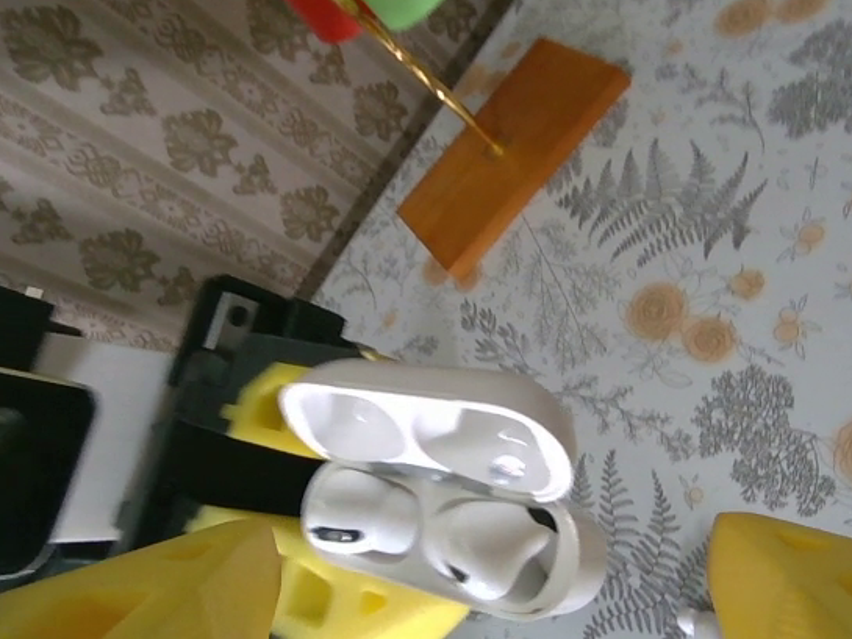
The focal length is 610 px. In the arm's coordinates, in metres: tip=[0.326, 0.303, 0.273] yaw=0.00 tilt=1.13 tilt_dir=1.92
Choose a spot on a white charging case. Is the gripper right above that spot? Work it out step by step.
White charging case: at (455, 435)
Going straight down, the gripper lands at: (517, 552)
Error right in the picture ≈ -0.006 m
Error up in the picture ≈ 0.019 m
Picture right, in the arm's axes = (cos(yaw), sin(yaw)) = (cos(0.00), sin(0.00)) = (1.000, 0.000)
Picture up, in the arm's axes = (-sin(yaw), cos(yaw)) = (0.000, 1.000)
Move = error right × picture right + error up × picture up = -0.006 × (1.000, 0.000) + 0.019 × (0.000, 1.000) = (-0.006, 0.019) m
Goal = tip + move = (0.326, 0.303) + (-0.006, 0.019) = (0.320, 0.322) m
Length of the move = √((-0.006)² + 0.019²) = 0.01992 m
Lined up (within 0.02 m)? 0.01992 < 0.02, so yes
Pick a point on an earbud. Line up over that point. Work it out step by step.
Earbud: at (361, 513)
Going straight down, the gripper lands at: (517, 552)
Error right in the picture ≈ -0.027 m
Error up in the picture ≈ 0.009 m
Picture right, in the arm's axes = (cos(yaw), sin(yaw)) = (cos(0.00), sin(0.00)) = (1.000, 0.000)
Picture up, in the arm's axes = (-sin(yaw), cos(yaw)) = (0.000, 1.000)
Move = error right × picture right + error up × picture up = -0.027 × (1.000, 0.000) + 0.009 × (0.000, 1.000) = (-0.027, 0.009) m
Goal = tip + move = (0.326, 0.303) + (-0.027, 0.009) = (0.299, 0.312) m
Length of the move = √((-0.027)² + 0.009²) = 0.028 m
Already lined up (within 0.02 m)? 0.028 ≥ 0.02, so no
